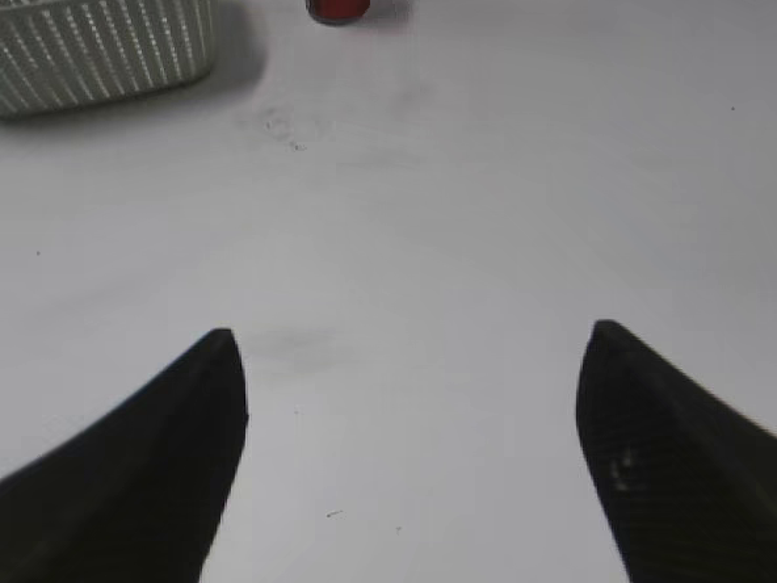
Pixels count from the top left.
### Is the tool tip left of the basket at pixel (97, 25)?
No.

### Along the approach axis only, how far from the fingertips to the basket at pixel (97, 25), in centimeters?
34.2 centimeters from the fingertips.

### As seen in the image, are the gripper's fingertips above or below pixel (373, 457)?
In the image, the gripper's fingertips are above pixel (373, 457).

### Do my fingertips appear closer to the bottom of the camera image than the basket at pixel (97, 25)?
Yes.

